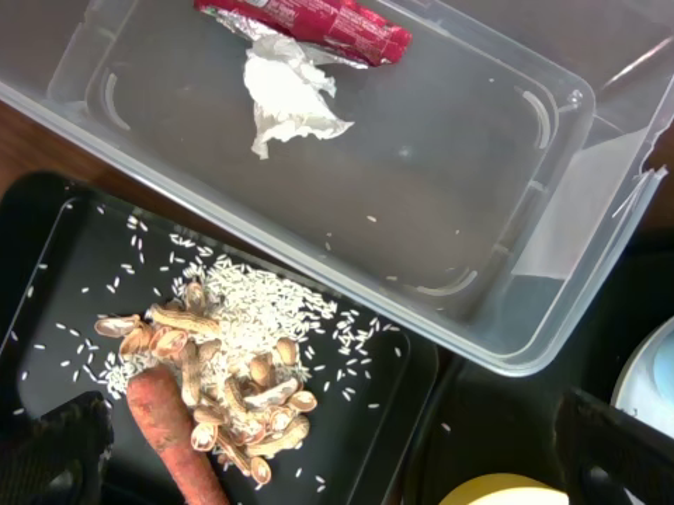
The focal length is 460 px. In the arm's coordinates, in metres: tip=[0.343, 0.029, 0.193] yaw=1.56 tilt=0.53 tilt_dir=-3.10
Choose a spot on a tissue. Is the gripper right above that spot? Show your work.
Tissue: pixel (285, 91)
Where the gripper would land: (342, 328)
Gap right in the image ≈ -0.033 m
Gap up in the image ≈ 0.138 m
Image right, in the arm's axes = (cos(yaw), sin(yaw)) = (cos(1.56), sin(1.56)) = (0.011, 1.000)
Image up, in the arm's axes = (-sin(yaw), cos(yaw)) = (-1.000, 0.011)
Move = gap right * image right + gap up * image up = -0.033 * (0.011, 1.000) + 0.138 * (-1.000, 0.011) = (-0.138, -0.031) m
Goal = tip + move = (0.343, 0.029) + (-0.138, -0.031) = (0.205, -0.002) m
Length of the move = sqrt((-0.138)^2 + (-0.031)^2) = 0.141 m
Lined up (within 0.02 m)? 0.141 >= 0.02, so no
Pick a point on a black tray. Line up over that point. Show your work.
Black tray: pixel (11, 293)
Where the gripper would land: (342, 328)
Gap right in the image ≈ -0.216 m
Gap up in the image ≈ 0.021 m
Image right, in the arm's axes = (cos(yaw), sin(yaw)) = (cos(1.56), sin(1.56)) = (0.011, 1.000)
Image up, in the arm's axes = (-sin(yaw), cos(yaw)) = (-1.000, 0.011)
Move = gap right * image right + gap up * image up = -0.216 * (0.011, 1.000) + 0.021 * (-1.000, 0.011) = (-0.023, -0.216) m
Goal = tip + move = (0.343, 0.029) + (-0.023, -0.216) = (0.320, -0.187) m
Length of the move = sqrt((-0.023)^2 + (-0.216)^2) = 0.217 m
Lined up before the move (within 0.02 m)? 0.217 >= 0.02, so no
